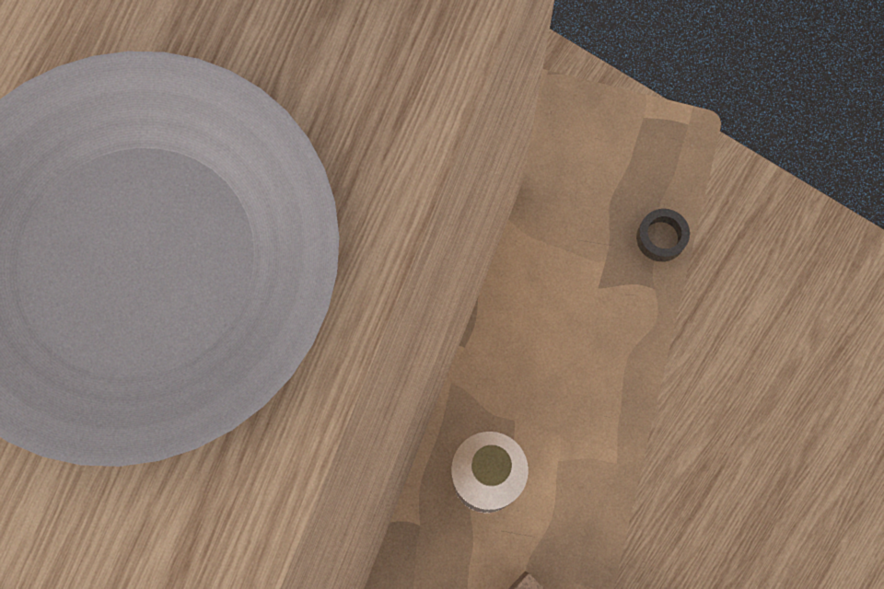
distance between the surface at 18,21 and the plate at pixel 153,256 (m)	0.15
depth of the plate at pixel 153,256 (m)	0.48
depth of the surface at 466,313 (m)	0.92
